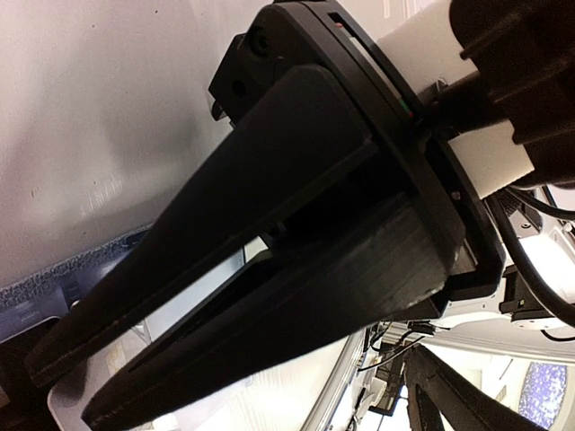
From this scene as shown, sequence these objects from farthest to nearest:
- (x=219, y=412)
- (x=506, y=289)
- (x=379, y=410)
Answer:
(x=379, y=410) → (x=506, y=289) → (x=219, y=412)

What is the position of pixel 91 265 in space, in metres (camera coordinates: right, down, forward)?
(-0.054, 0.016, 0.075)

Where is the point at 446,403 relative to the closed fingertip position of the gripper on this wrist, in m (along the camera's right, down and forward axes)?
(0.046, 0.000, -0.030)

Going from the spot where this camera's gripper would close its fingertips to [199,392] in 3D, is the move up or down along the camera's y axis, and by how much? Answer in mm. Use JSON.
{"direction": "up", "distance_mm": 21}

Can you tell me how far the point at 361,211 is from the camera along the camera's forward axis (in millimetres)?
68

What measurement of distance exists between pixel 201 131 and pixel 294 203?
0.249ft

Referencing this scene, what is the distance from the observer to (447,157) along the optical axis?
0.221 feet

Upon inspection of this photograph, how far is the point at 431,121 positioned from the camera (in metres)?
0.063

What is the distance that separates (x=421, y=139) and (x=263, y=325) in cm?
5.4

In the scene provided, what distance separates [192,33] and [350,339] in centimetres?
47.1

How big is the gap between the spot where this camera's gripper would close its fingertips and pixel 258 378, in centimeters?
11.2

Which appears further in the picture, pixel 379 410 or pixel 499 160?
pixel 379 410

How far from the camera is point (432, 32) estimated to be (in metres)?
0.056

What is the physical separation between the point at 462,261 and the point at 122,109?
109 mm

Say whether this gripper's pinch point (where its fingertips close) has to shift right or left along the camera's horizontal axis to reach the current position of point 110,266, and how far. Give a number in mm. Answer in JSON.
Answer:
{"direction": "left", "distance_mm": 50}

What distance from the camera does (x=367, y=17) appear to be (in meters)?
0.186

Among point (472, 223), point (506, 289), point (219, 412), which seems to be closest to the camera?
point (472, 223)

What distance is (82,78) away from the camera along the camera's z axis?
0.066 m

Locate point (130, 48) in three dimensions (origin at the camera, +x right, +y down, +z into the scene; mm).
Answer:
(-45, -49, 77)

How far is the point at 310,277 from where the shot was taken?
5.0cm

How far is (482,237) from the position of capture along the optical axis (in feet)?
0.226

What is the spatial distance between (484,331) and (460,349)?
89 millimetres

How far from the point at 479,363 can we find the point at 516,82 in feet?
22.283

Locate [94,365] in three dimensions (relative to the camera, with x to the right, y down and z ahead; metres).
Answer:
(-0.055, 0.046, 0.072)

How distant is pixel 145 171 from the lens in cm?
9.2

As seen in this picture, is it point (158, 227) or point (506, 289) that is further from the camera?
point (506, 289)

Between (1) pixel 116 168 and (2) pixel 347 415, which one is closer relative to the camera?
(1) pixel 116 168
